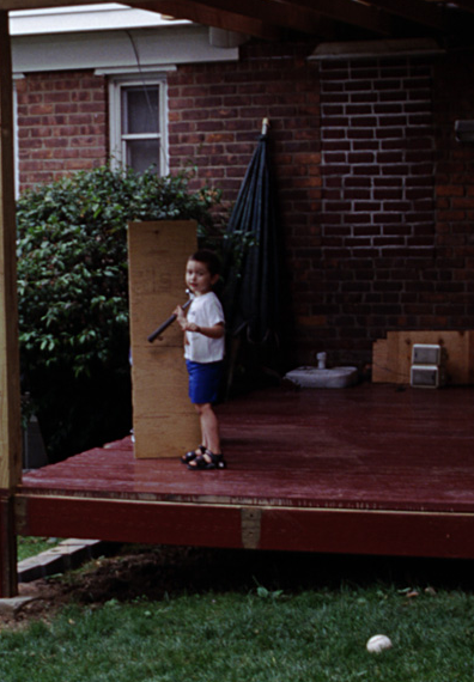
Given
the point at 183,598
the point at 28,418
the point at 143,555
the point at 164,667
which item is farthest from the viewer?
the point at 28,418

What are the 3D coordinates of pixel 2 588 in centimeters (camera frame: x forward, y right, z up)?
(715, -116, -122)

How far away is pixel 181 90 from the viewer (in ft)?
37.2

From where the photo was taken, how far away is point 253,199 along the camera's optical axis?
10.9 metres

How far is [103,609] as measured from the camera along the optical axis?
690 centimetres

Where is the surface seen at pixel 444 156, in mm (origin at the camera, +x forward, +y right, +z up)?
(10780, 1562, 1392)

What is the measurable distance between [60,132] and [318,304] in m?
2.61

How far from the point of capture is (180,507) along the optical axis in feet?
23.1

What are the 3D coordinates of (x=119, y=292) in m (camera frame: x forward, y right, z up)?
(9.75, -0.80, 0.33)

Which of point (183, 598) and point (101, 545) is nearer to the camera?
point (183, 598)

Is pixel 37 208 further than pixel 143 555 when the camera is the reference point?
Yes

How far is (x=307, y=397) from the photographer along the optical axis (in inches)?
400

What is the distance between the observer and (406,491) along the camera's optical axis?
685cm

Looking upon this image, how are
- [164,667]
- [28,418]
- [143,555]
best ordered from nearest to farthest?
[164,667] < [143,555] < [28,418]

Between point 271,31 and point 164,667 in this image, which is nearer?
point 164,667

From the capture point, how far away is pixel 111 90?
11.7 metres

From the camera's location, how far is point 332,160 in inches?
434

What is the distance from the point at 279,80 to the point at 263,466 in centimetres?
438

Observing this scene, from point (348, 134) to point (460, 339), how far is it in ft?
5.81

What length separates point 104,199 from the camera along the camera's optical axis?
1015 centimetres

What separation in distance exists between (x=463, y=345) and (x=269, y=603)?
443 centimetres

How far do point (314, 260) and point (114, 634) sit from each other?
5.18m

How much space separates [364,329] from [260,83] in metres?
2.09
